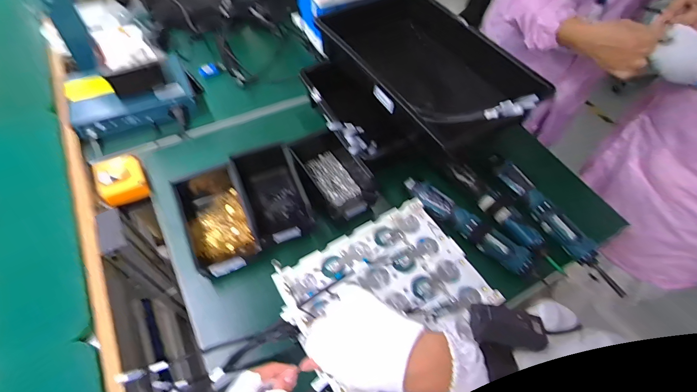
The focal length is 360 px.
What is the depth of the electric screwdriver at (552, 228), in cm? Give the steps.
Edges: (488, 159), (625, 292)
Real size across the view ≈ 36.2 cm
Size in the image = sqrt((625 - 488)^2 + (292 - 159)^2) = 191 px
Depth = focal length * real size / size in the image = 360 * 36.2 / 191 = 68.2 cm
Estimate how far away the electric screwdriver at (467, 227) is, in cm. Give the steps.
Edges: (403, 182), (531, 269)
Real size across the view ≈ 28.5 cm
Size in the image = sqrt((531 - 403)^2 + (269 - 182)^2) = 155 px
Depth = focal length * real size / size in the image = 360 * 28.5 / 155 = 66.2 cm
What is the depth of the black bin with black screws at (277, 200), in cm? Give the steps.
Edges: (257, 149), (290, 239)
Real size across the view ≈ 17.6 cm
Size in the image = sqrt((290 - 257)^2 + (239 - 149)^2) = 96 px
Depth = focal length * real size / size in the image = 360 * 17.6 / 96 = 66.0 cm
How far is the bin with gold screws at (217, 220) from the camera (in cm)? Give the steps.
Edges: (201, 172), (234, 271)
Real size across the view ≈ 18.0 cm
Size in the image = sqrt((234 - 201)^2 + (271 - 172)^2) = 104 px
Depth = focal length * real size / size in the image = 360 * 18.0 / 104 = 62.3 cm
